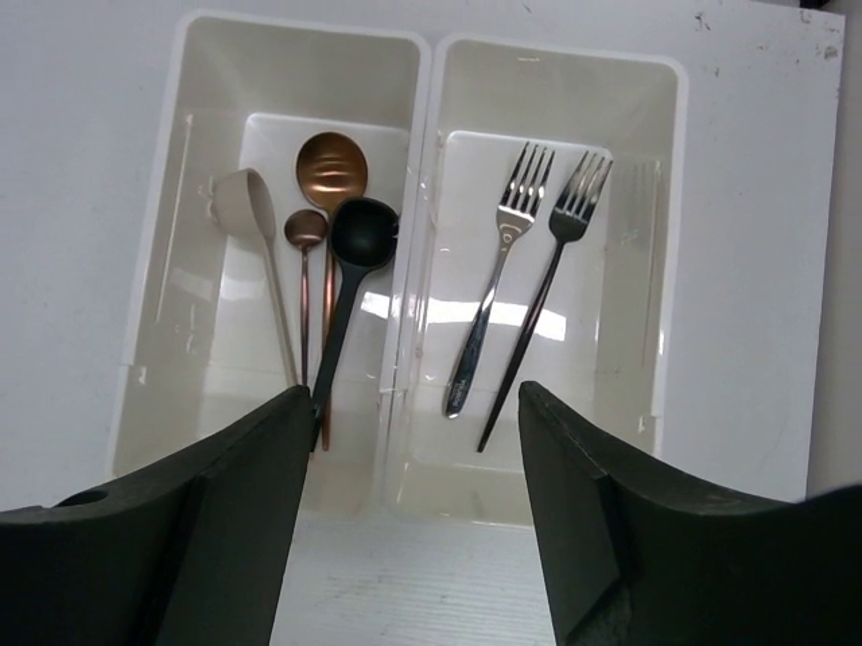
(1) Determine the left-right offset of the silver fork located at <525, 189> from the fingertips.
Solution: Right 2.8 inches.
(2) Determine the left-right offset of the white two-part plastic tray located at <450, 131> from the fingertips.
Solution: Right 0.7 inches.
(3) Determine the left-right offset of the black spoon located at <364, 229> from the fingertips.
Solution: Left 1.5 inches.
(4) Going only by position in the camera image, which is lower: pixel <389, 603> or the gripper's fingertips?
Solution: Pixel <389, 603>.
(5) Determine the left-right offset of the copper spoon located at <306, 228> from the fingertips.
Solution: Left 3.2 inches.
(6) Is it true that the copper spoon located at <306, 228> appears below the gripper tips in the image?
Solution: No.
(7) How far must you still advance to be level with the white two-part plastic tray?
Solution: Approximately 10.6 inches.
